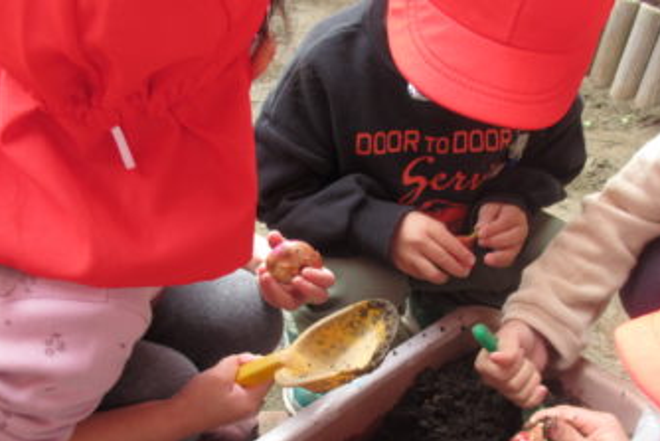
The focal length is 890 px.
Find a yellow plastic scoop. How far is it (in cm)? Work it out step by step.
Location: (330, 349)
Edges: (242, 384), (400, 319)
Size in the image = √((400 − 242)² + (384 − 319)²) = 171 px
Real size ≈ 16.5 cm
Depth = focal length × real size ÷ size in the image = 890 × 16.5 ÷ 171 = 85.9 cm
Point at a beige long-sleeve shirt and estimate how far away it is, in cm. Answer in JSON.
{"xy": [655, 210], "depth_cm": 98.2}
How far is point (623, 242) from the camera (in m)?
0.999
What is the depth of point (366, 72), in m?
0.914
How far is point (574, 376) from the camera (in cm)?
95.7
